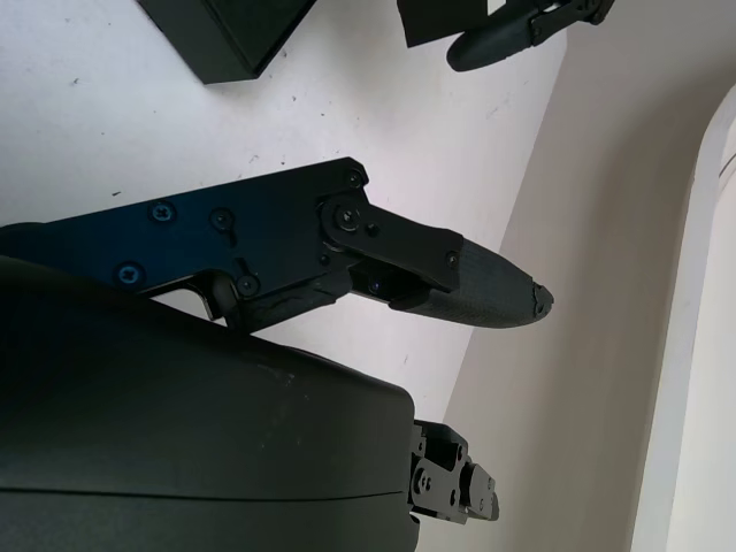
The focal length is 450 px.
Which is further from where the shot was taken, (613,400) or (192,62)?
(613,400)

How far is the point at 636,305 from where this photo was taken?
634 mm

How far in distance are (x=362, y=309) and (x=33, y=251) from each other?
13.00 inches

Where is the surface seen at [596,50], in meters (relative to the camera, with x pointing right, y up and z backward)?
(0.402, 0.419, -0.826)

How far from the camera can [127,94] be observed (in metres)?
0.202

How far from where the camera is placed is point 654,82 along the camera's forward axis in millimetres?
767

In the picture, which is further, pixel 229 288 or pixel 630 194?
pixel 630 194

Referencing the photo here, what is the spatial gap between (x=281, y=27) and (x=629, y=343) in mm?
601

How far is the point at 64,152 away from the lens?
0.187 m

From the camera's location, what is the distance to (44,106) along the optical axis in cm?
17.8

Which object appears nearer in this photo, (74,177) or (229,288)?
(229,288)

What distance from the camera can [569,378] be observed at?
24.44 inches

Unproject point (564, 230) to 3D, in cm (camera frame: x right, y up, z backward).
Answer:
(29.4, 7.3, -71.2)

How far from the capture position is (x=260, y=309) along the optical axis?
0.082 metres

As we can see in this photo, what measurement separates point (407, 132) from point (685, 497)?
1.867ft

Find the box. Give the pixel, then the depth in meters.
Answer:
[219,28], 0.187 meters

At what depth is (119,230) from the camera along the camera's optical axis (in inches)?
2.68

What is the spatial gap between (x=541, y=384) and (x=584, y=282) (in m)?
0.168
